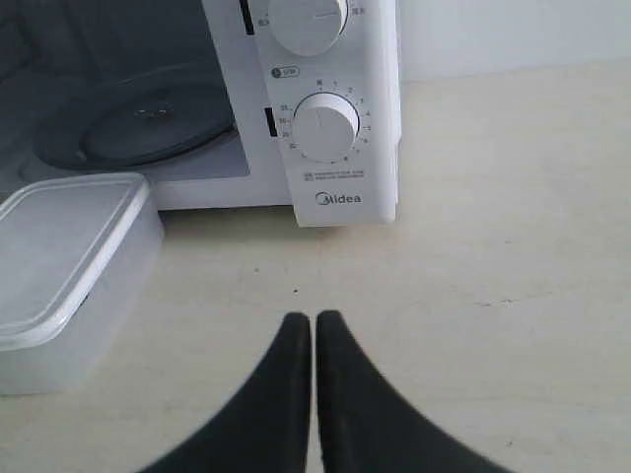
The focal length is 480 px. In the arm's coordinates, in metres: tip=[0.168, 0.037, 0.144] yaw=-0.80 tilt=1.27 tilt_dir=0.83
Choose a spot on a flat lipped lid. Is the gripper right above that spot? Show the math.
Flat lipped lid: pixel (69, 267)
Spot straight below the gripper: below the image
Error right in the image ≈ -0.191 m
Error up in the image ≈ 0.174 m
Image right, in the arm's axes = (cos(yaw), sin(yaw)) = (cos(-0.80), sin(-0.80)) = (0.697, -0.717)
Image up, in the arm's axes = (-sin(yaw), cos(yaw)) = (0.717, 0.697)
Move = error right × image right + error up × image up = -0.191 × (0.697, -0.717) + 0.174 × (0.717, 0.697) = (-0.008, 0.258) m
Goal = tip + move = (0.168, 0.037) + (-0.008, 0.258) = (0.160, 0.295) m
Length of the move = √((-0.008)² + 0.258²) = 0.258 m
Lined up (within 0.02 m)? 0.258 ≥ 0.02, so no
